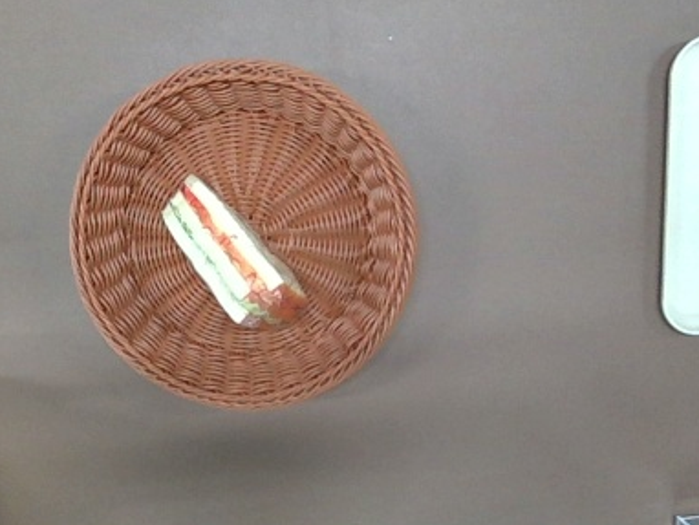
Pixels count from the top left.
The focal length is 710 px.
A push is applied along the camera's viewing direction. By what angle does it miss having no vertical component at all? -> 82°
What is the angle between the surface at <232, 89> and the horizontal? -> 60°
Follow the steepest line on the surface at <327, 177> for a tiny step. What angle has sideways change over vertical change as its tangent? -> 90°
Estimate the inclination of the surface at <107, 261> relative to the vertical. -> 34°
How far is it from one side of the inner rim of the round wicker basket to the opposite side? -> 27.3 cm
